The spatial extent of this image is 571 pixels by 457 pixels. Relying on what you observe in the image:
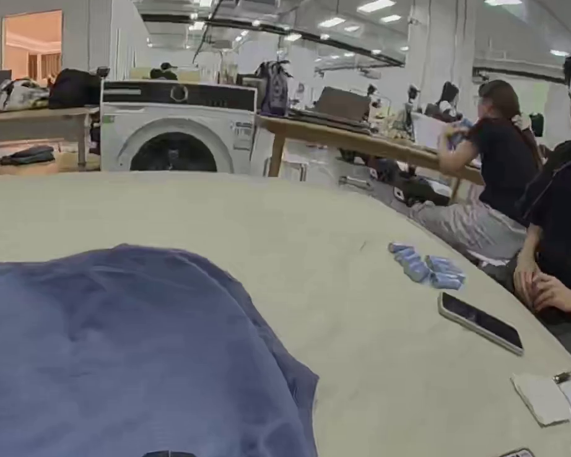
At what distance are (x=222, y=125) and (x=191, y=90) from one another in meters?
0.175

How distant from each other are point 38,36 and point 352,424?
22.167ft

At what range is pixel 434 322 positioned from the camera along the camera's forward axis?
17.60 inches

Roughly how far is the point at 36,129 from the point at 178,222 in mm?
1028

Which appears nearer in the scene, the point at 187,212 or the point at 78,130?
the point at 187,212

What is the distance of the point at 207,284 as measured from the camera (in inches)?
12.87

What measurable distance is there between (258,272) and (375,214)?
1.831 ft

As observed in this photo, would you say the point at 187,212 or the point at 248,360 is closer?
the point at 248,360

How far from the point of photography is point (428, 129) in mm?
1854

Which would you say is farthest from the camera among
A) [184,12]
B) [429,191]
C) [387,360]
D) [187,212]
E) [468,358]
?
[184,12]

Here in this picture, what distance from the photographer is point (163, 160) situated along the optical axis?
4.316 ft

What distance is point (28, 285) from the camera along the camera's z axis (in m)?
0.296

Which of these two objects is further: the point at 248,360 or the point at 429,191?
the point at 429,191

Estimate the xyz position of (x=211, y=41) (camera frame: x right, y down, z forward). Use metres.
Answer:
(-1.305, -4.153, 7.118)

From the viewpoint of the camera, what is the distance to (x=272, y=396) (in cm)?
23.8

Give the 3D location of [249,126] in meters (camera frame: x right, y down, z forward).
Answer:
(-0.122, -0.394, 1.346)

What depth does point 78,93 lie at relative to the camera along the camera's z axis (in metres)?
1.160

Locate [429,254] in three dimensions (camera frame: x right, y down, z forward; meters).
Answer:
(0.311, 0.041, 0.734)

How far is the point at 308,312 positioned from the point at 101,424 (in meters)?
0.256

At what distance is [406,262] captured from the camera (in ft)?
2.017

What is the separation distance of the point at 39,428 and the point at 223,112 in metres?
1.269

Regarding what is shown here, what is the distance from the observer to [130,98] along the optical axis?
117.5cm

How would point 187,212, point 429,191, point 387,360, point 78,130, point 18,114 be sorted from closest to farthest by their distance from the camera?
point 387,360 → point 187,212 → point 18,114 → point 78,130 → point 429,191
